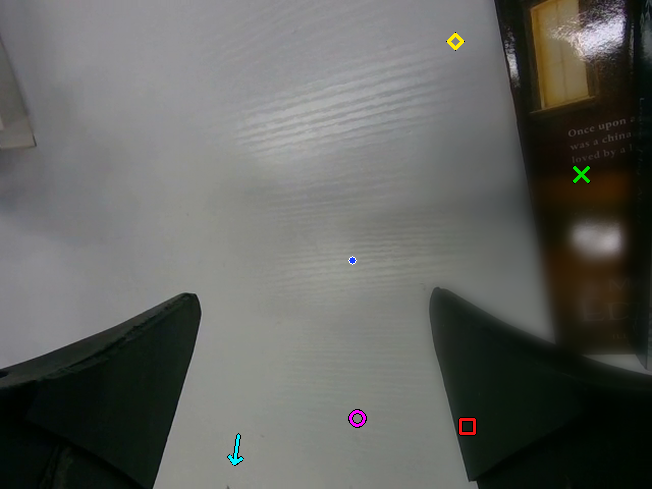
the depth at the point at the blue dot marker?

about 21.8 cm

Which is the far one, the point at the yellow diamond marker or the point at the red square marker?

the point at the yellow diamond marker

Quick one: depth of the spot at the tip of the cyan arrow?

about 33.7 cm

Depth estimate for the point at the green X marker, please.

about 14.8 cm

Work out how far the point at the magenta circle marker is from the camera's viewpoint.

about 25.9 cm

